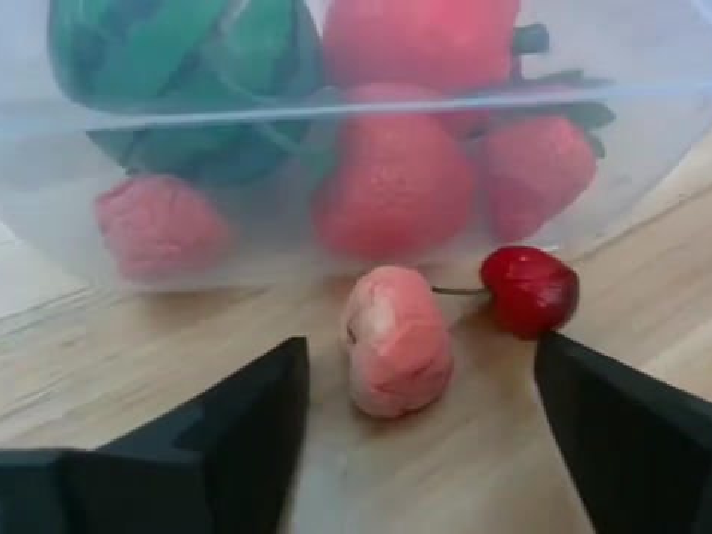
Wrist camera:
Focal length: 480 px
the depth at point (x=470, y=367) (millimetres)? No need to be exact. -> ~117 mm
How much distance separates the camera from point (x=233, y=301) (millimetres)? No need to be exact. -> ~124 mm
Give me the depth of point (x=424, y=313). (Unit: millimetres) No need to be exact. -> ~102 mm
what is distance between point (x=407, y=433) and point (x=233, y=301)
(Unit: millimetres) No need to be exact. -> ~54 mm
Estimate the real-world distance between point (x=424, y=313) and point (x=292, y=255). (Unit: millimetres) No need to be exact. -> ~38 mm
Depth estimate for point (x=407, y=433), please. (Unit: millimetres) No need to be exact. -> ~106 mm
How far is point (x=551, y=264) from where the picture was taken (millimetres)? No need to be exact. -> ~114 mm
How far back from the lens is point (x=292, y=255) (millimetres)? No need to be exact. -> ~120 mm
